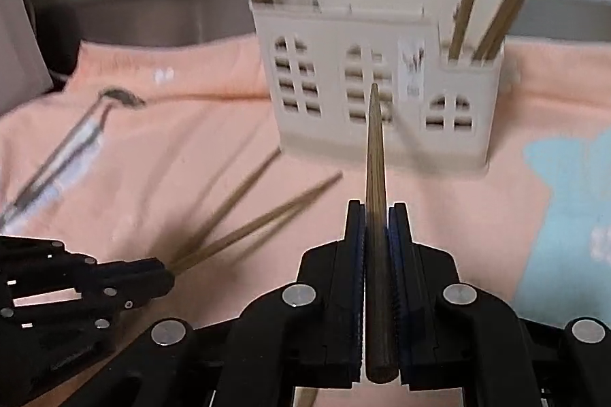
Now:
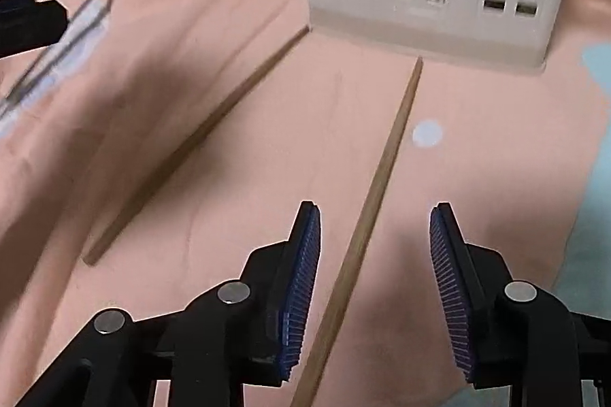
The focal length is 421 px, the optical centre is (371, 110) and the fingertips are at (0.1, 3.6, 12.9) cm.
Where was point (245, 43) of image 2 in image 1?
[228, 163]
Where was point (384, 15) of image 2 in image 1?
[342, 138]
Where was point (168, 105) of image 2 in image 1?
[164, 219]
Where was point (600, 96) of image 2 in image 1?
[539, 188]
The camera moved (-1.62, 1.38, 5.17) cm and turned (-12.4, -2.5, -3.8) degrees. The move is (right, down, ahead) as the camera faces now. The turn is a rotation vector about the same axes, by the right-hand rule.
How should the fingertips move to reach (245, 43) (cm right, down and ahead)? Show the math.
In image 1: (228, 163)
Lens distortion: too large to triangulate
Depth ≈ 32.1 cm
Right of the camera ≈ -9.9 cm
Down from the camera ≈ -5.3 cm
From the fingertips = (right, down, depth) − fingertips = (-9.9, -5.3, 32.1) − (0.1, 3.6, 12.9) = (-10.0, -8.9, 19.2) cm
Between the fingers? no
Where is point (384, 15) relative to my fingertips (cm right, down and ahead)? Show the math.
In image 1: (342, 138)
Lens distortion: small
Without the rotation = (342, 138) rotated by (12.4, 2.5, 3.8) degrees = (362, 45)
Disparity in y = 45 − 15 = 30 px
Pixels from centre = 45 − 110 = -65 px
Depth = (focal length × move down − pixels from centre × move ahead) ÷ disparity = (421 × 1.38 − (-65) × 5.17) ÷ 30 = (580.98 − (-336.05)) ÷ 30 = 917.03 ÷ 30 = 30.6 cm
Right of the camera = (x − centre x) × depth ÷ focal length = (384 − 371) × 30.6 ÷ 421 = 0.9 cm
Down from the camera = (y − centre y) × depth ÷ focal length = (15 − 110) × 30.6 ÷ 421 = -6.9 cm
From the fingertips = (right, down, depth) − fingertips = (0.9, -6.9, 30.6) − (0.1, 3.6, 12.9) = (0.8, -10.5, 17.7) cm
Between the fingers? no
